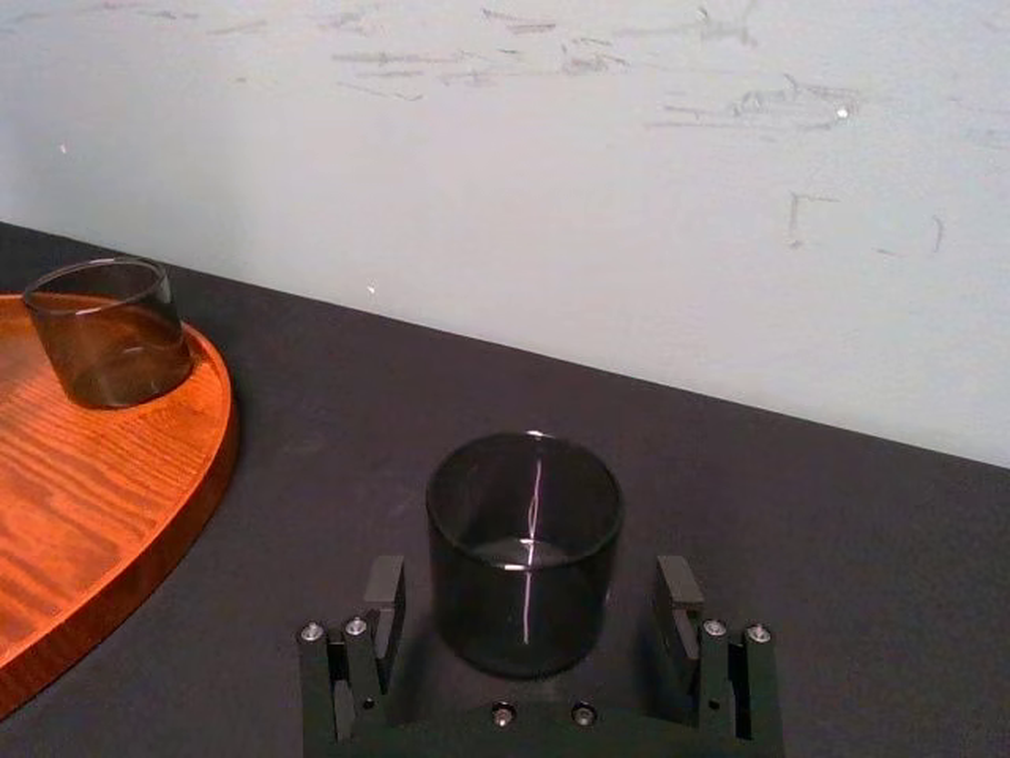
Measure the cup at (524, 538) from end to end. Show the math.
Real size ~ 8.6 cm
Edge pixels: (524, 433), (524, 676)
Size in the image = 676 - 433 = 243 px
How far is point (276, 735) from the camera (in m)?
0.198
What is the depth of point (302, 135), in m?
0.405
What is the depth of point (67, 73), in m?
0.463
